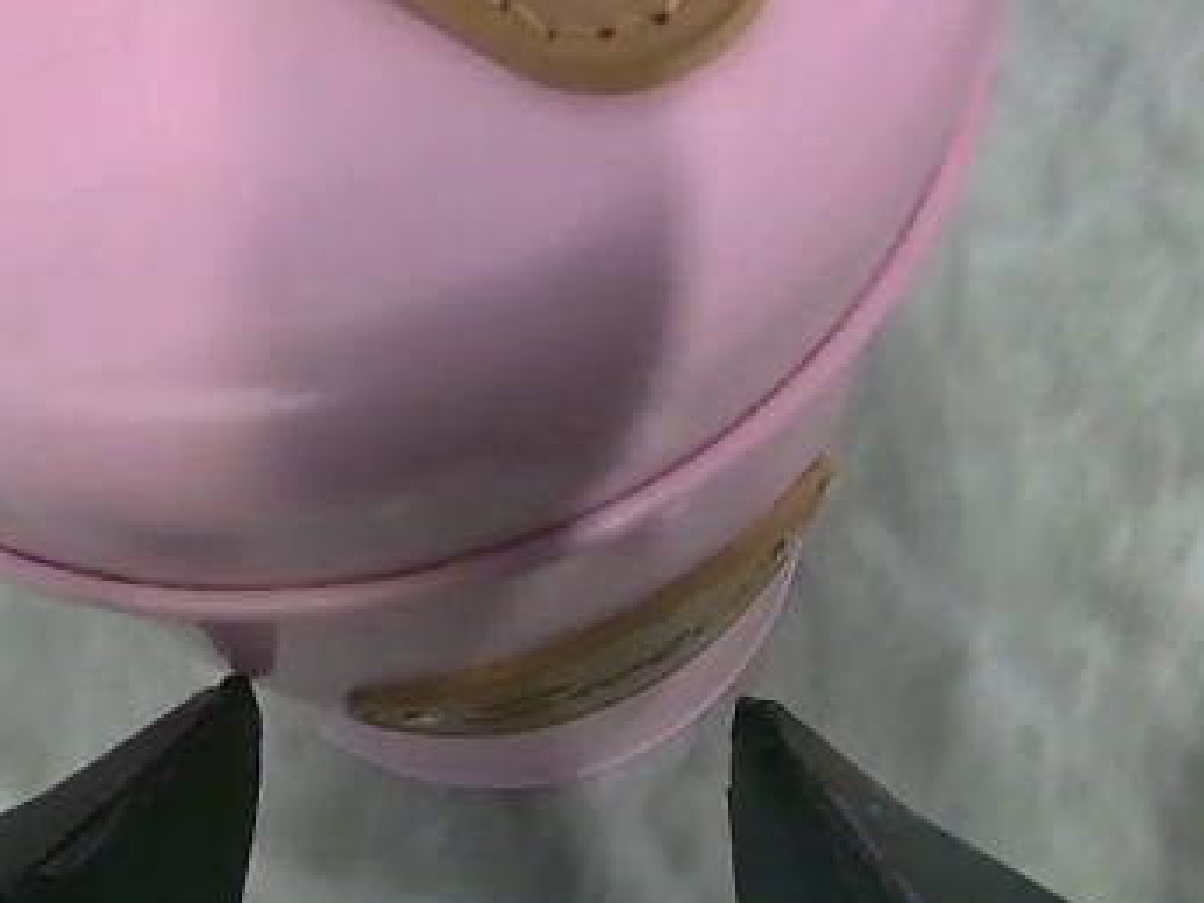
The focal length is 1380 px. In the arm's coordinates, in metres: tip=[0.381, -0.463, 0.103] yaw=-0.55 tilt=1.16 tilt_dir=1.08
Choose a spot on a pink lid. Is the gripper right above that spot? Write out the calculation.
Pink lid: at (96, 222)
Where the gripper would land: (490, 728)
Gap right in the picture ≈ -0.007 m
Gap up in the picture ≈ 0.013 m
Picture right, in the arm's axes = (cos(yaw), sin(yaw)) = (cos(-0.55), sin(-0.55)) = (0.853, -0.523)
Picture up, in the arm's axes = (-sin(yaw), cos(yaw)) = (0.523, 0.853)
Move = gap right * picture right + gap up * picture up = -0.007 * (0.853, -0.523) + 0.013 * (0.523, 0.853) = (0.001, 0.015) m
Goal = tip + move = (0.381, -0.463) + (0.001, 0.015) = (0.382, -0.448) m
Distance to move = sqrt(0.001^2 + 0.015^2) = 0.015 m
Lined up (within 0.02 m)? 0.015 < 0.02, so yes
